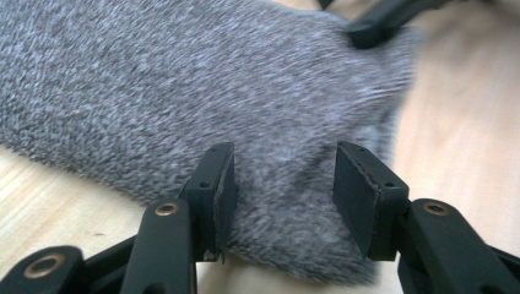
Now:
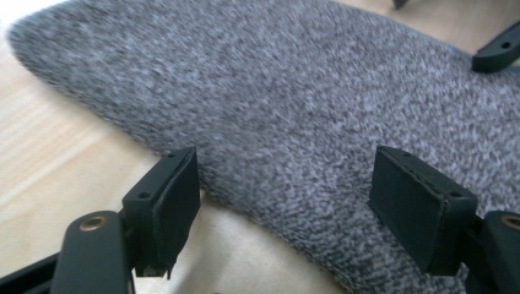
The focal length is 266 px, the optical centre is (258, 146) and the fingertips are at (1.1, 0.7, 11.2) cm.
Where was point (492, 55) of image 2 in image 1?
[358, 30]
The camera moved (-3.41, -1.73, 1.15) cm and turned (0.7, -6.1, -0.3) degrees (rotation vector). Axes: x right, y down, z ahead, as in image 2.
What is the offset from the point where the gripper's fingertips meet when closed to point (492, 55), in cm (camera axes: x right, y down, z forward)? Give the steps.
Same point in image 1: (358, 30)
Lens distortion: small
With the camera's turn undone = (358, 30) rotated by (-0.7, 6.1, 0.3) degrees = (392, 29)
Shift in x = 392 − 492 = -100 px
Pixels from centre = 392 − 258 = 134 px
Depth = (focal length × move right − pixels from centre × move ahead) ÷ shift = (266 × (-3.41) − 134 × 1.15) ÷ (-100) = (-907.06 − 154.1) ÷ (-100) = -1061.16 ÷ (-100) = 10.6 cm
Right of the camera = (x − centre x) × depth ÷ focal length = (492 − 258) × 10.6 ÷ 266 = 9.3 cm
Down from the camera = (y − centre y) × depth ÷ focal length = (55 − 146) × 10.6 ÷ 266 = -3.6 cm
From the fingertips = (right, down, depth) − fingertips = (9.3, -3.6, 10.6) − (1.1, 0.7, 11.2) = (8.2, -4.3, -0.6) cm
Would closing now pinch that exact spot? no
